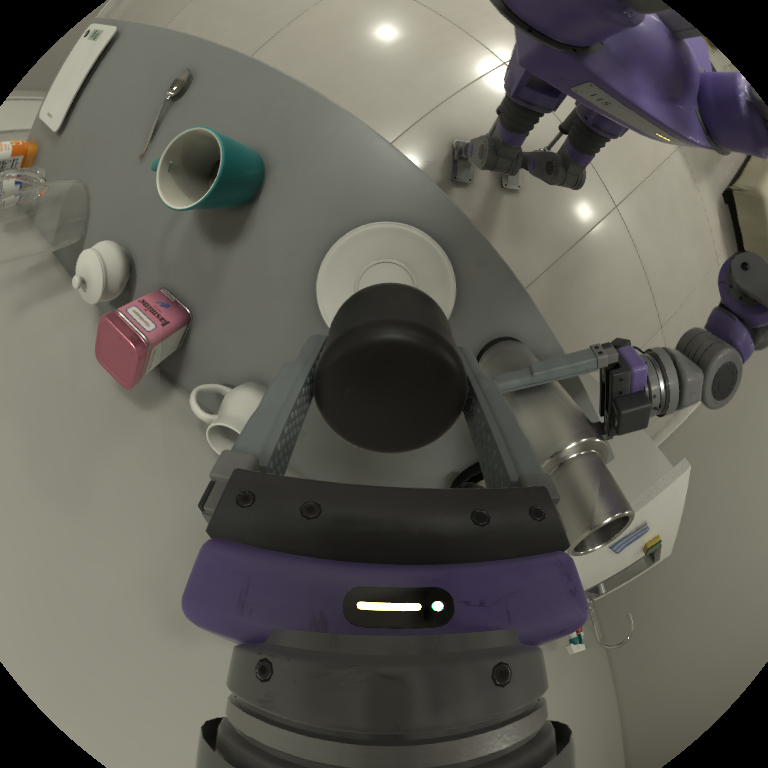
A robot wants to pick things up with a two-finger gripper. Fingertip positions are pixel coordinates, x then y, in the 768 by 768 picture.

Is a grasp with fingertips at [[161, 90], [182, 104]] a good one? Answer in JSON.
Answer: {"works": true}

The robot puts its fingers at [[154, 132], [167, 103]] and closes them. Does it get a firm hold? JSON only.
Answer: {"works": false, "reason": "too_narrow"}

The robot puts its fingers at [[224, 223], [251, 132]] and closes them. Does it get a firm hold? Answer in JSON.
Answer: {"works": false, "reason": "slips"}

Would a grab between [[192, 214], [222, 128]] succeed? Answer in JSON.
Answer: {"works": true}

